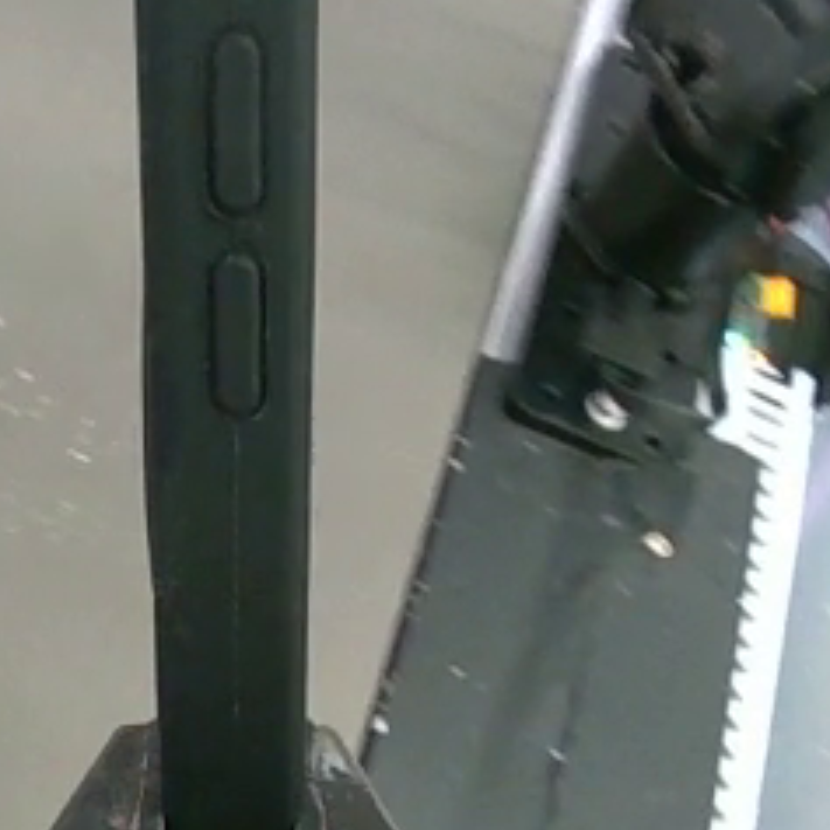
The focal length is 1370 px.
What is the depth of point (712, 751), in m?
0.45
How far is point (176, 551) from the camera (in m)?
0.10
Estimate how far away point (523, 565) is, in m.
0.46
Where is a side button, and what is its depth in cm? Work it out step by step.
Position in the image: (236, 78)
Edges: (236, 33), (236, 215)
Size in the image = 215 - 33 = 182 px
Physical size ≈ 1.1 cm
Depth = focal length × physical size / size in the image = 1370 × 1.1 / 182 = 8.3 cm
